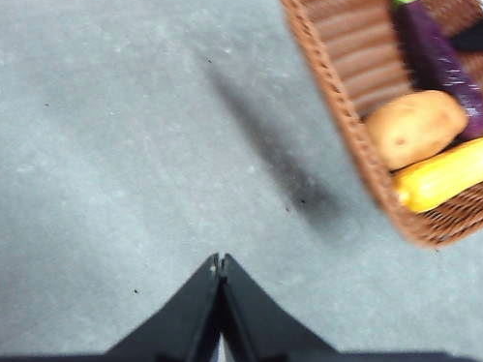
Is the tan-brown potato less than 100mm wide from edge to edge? Yes.
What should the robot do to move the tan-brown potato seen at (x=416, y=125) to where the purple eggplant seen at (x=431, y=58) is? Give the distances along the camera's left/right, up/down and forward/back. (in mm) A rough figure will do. right by 32; up by 68; forward by 43
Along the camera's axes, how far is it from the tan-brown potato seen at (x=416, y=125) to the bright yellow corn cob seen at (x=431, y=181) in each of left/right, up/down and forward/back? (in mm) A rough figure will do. right by 8; down by 47; back by 9
